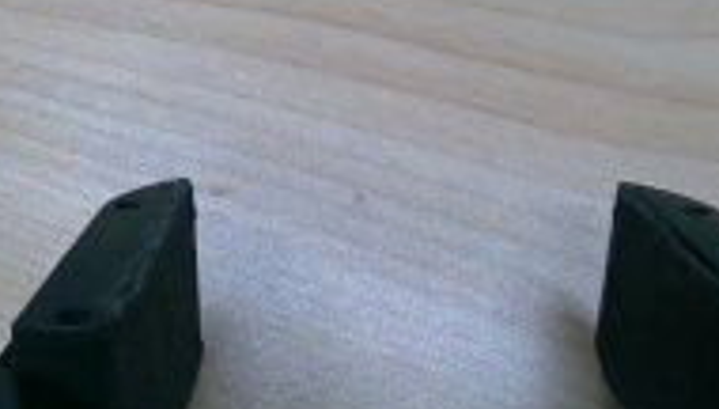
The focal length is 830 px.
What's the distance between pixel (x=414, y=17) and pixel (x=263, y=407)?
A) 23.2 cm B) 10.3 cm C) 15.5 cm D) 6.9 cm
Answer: D
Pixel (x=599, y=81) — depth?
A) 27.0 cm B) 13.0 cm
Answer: B
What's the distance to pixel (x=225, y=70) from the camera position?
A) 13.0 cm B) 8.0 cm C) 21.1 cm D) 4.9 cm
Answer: A
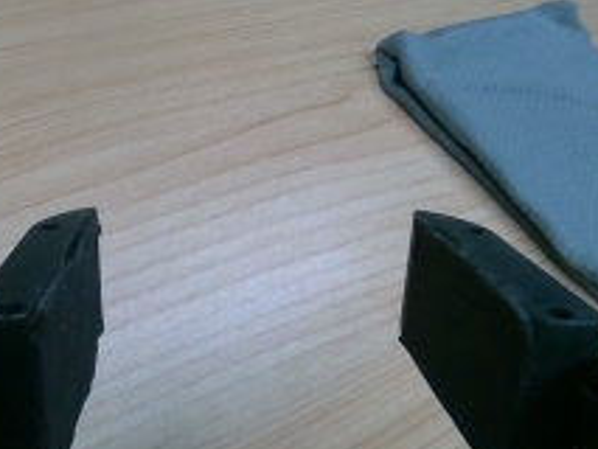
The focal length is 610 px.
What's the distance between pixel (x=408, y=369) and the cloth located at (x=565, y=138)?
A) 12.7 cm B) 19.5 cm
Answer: A
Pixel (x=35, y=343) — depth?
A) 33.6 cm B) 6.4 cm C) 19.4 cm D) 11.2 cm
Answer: B
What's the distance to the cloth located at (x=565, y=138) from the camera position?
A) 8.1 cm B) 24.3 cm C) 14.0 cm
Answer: B
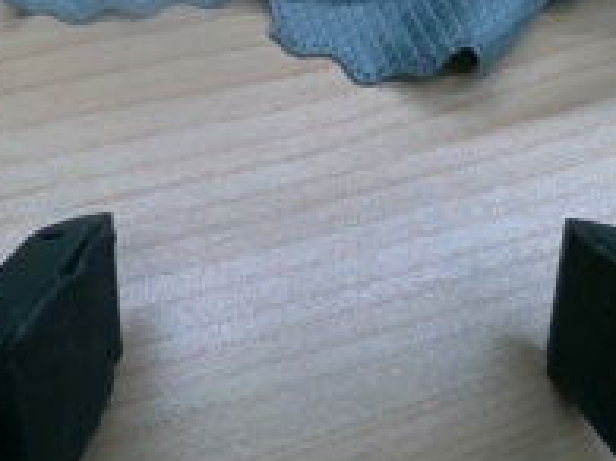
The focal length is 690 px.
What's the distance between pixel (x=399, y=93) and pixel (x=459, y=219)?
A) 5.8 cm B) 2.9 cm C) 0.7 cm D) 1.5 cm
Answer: B
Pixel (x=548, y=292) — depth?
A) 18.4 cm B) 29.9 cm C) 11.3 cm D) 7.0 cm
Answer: C
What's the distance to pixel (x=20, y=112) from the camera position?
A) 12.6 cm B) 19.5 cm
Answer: A
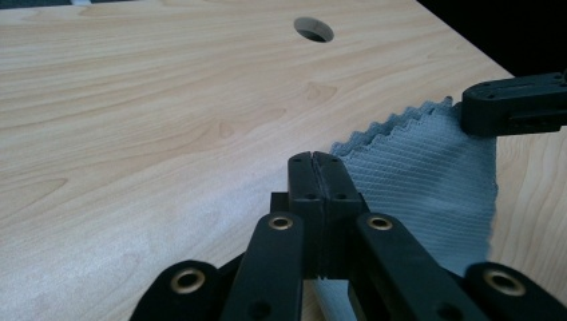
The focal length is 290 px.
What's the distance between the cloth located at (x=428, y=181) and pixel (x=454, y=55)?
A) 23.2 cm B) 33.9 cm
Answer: B
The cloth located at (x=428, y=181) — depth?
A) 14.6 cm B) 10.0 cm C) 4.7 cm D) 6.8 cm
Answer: A
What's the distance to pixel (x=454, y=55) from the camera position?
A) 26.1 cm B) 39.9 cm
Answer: B
